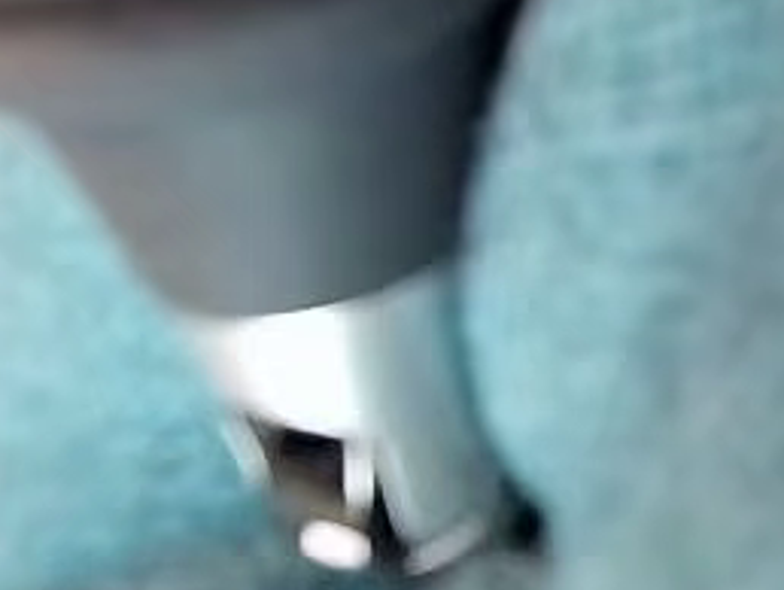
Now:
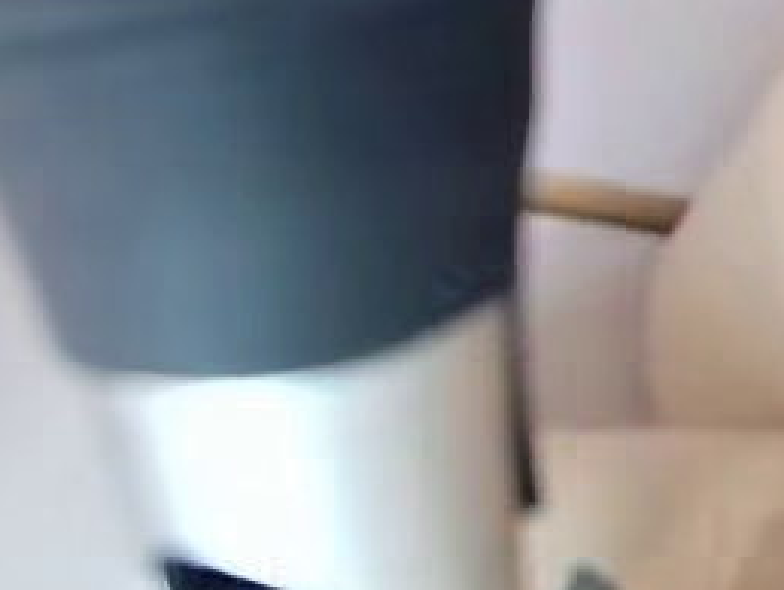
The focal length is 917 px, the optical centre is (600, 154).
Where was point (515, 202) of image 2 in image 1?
on the gripper
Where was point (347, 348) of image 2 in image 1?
on the gripper
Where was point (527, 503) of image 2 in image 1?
on the gripper
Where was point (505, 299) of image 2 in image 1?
on the gripper
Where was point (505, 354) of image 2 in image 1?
on the gripper
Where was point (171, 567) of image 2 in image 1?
on the gripper
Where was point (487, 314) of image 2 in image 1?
on the gripper
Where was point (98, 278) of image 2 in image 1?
on the gripper
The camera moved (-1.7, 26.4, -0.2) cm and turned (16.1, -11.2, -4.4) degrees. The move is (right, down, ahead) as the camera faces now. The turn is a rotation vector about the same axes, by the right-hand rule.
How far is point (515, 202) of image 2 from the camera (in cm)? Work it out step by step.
In image 1: it moves with the camera, so can't triangulate
Depth by eye: about 6.3 cm
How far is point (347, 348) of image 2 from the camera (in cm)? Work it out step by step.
In image 1: it moves with the camera, so can't triangulate
Depth by eye: about 5.9 cm
